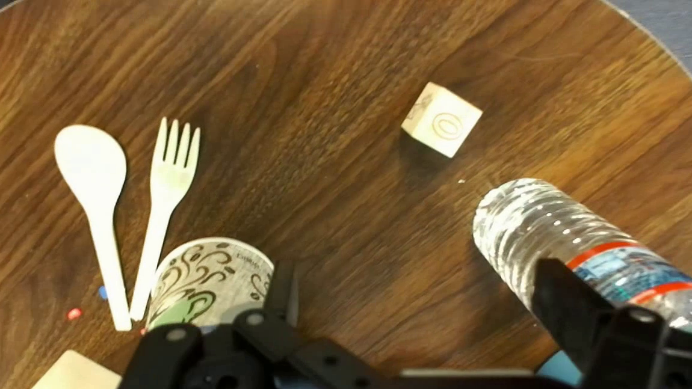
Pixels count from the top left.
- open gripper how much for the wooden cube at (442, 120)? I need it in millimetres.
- Roughly 37 millimetres.
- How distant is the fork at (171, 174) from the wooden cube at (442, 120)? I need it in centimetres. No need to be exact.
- Roughly 16 centimetres.
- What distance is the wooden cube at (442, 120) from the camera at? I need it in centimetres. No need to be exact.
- Roughly 24 centimetres.
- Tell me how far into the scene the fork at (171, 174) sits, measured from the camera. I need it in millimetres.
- Roughly 269 millimetres.
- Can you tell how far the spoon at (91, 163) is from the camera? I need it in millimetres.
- Roughly 257 millimetres.
